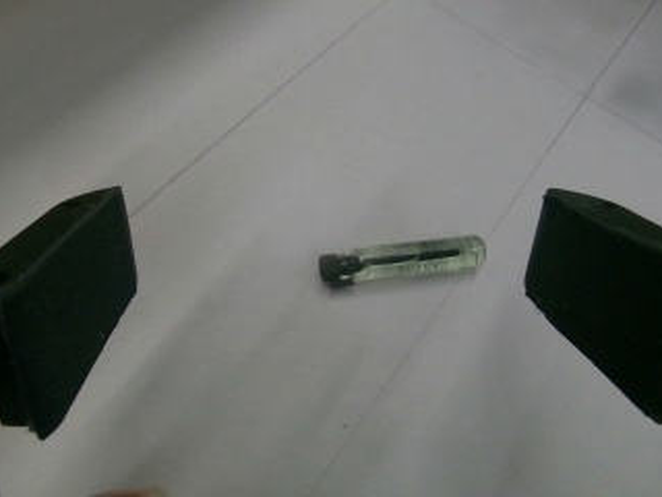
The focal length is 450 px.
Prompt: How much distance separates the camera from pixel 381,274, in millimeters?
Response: 138 millimeters

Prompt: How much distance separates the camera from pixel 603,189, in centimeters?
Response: 17.4 centimeters

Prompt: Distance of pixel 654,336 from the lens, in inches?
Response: 2.8 inches

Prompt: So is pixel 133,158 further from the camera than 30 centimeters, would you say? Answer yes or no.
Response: No

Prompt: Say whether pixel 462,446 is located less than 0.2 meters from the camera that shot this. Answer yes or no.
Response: Yes

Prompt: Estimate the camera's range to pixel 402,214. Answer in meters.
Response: 0.155 meters

